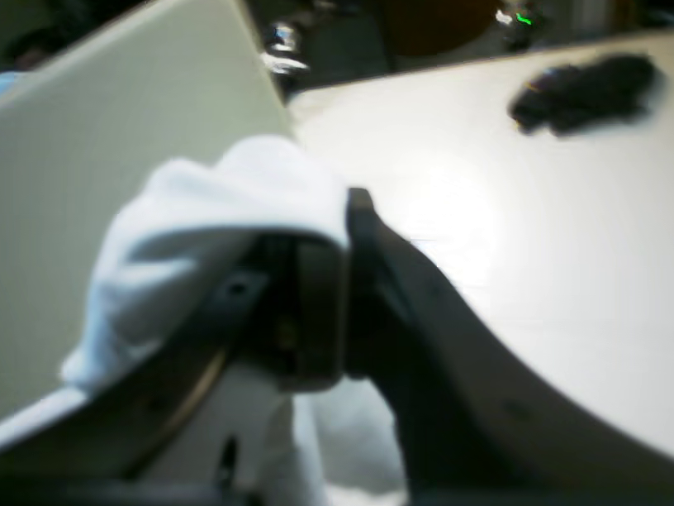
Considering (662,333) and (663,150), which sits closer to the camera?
(662,333)

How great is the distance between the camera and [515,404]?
58 mm

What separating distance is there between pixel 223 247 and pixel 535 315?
20.62 inches

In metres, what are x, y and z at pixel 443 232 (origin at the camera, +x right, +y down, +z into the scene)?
(0.166, -0.032, 0.706)

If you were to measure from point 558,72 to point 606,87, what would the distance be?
0.101 m

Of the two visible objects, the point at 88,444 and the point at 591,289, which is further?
the point at 591,289

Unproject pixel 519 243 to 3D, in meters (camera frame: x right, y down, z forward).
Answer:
(0.255, -0.013, 0.636)

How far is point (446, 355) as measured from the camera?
0.219ft

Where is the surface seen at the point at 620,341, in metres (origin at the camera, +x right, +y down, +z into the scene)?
(0.303, 0.095, 0.486)

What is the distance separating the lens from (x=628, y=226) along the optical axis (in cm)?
58.9

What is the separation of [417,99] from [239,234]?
105.2cm

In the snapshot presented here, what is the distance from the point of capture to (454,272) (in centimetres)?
64.1

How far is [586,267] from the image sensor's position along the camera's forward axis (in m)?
0.567

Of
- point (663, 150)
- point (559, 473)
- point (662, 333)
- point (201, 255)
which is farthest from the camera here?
point (663, 150)

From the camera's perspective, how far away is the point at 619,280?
1.762 ft

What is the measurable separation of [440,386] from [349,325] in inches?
1.38

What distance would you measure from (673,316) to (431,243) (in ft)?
1.031

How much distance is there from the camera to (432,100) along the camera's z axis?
1035 millimetres

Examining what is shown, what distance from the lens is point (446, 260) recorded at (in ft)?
2.176

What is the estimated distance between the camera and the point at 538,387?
2.43 inches

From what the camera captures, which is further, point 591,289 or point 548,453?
point 591,289

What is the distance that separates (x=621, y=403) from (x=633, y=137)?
0.458m

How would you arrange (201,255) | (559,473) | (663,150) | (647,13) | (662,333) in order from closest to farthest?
(559,473), (201,255), (662,333), (663,150), (647,13)
